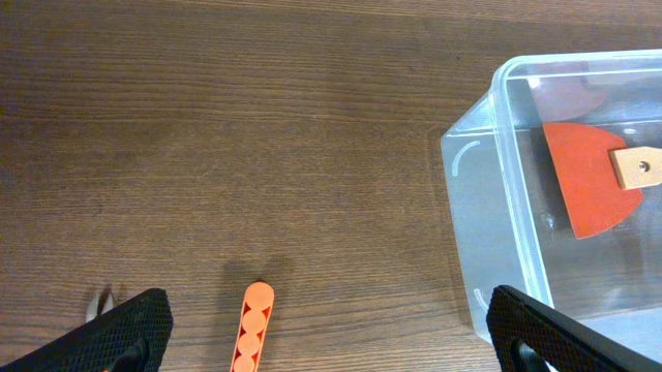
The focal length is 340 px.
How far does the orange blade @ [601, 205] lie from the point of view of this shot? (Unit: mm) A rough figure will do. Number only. 277
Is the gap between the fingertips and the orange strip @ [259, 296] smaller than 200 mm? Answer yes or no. yes
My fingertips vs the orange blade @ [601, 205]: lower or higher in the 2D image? lower
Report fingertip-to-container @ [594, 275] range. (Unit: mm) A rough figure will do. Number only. 282
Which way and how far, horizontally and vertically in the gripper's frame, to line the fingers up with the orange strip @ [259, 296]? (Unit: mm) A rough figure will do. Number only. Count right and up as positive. -47, -89
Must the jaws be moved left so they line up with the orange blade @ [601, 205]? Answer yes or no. no
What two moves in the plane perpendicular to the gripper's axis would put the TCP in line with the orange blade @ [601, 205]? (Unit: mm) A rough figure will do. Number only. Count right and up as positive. 225, -64
